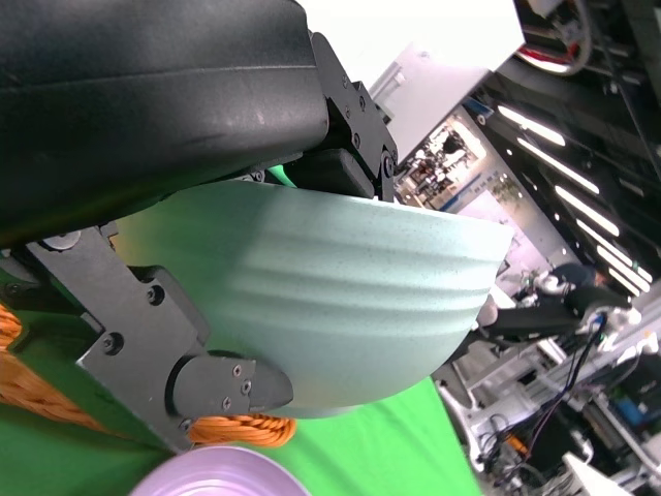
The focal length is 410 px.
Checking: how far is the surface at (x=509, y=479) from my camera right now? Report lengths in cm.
around 227.8 centimetres

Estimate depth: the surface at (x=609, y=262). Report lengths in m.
around 5.211 metres

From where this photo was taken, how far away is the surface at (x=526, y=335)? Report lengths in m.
around 1.643 metres

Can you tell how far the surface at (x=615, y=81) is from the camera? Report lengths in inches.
around 141.5 inches

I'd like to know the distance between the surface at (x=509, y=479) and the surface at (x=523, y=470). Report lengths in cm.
around 14.5 centimetres

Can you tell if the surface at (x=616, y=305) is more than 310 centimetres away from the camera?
no

